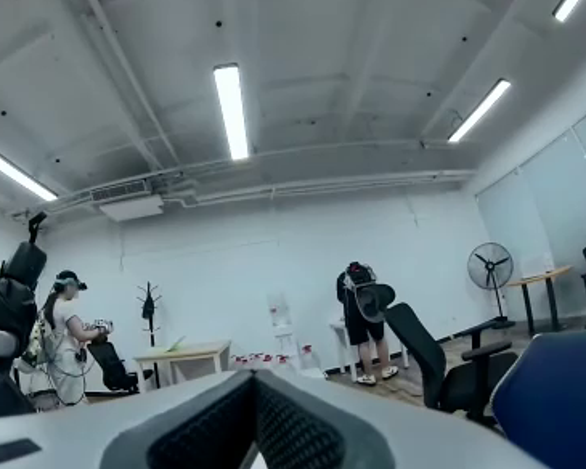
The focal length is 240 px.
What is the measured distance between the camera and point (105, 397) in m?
2.495

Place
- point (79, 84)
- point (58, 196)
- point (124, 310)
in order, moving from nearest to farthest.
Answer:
1. point (79, 84)
2. point (58, 196)
3. point (124, 310)

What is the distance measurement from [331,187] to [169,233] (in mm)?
2576

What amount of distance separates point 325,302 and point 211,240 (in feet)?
6.283

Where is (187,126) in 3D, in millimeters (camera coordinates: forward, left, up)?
(2867, 1358, 1452)

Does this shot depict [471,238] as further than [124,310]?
Yes

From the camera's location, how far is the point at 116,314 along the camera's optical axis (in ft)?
9.750

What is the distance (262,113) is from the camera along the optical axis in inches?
123.27

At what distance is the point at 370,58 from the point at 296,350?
367.9 centimetres

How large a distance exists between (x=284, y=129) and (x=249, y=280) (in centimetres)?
232.1

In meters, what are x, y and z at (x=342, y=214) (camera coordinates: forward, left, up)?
(3.854, -0.791, 0.318)

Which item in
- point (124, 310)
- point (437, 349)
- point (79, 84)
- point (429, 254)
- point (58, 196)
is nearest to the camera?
point (437, 349)

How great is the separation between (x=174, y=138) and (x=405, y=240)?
380.8 centimetres

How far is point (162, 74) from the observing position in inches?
83.00

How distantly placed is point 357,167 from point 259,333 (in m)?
3.051

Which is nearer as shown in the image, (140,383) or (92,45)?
(92,45)

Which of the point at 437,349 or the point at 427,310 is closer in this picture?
the point at 437,349

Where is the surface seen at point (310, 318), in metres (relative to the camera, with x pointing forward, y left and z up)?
(3.309, -0.264, -1.182)

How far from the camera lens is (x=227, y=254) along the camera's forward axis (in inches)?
135.86

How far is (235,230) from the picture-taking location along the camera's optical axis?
3579 mm

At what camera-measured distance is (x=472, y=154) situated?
157.86 inches

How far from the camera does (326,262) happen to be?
141.03 inches

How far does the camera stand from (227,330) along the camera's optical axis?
10.251 ft
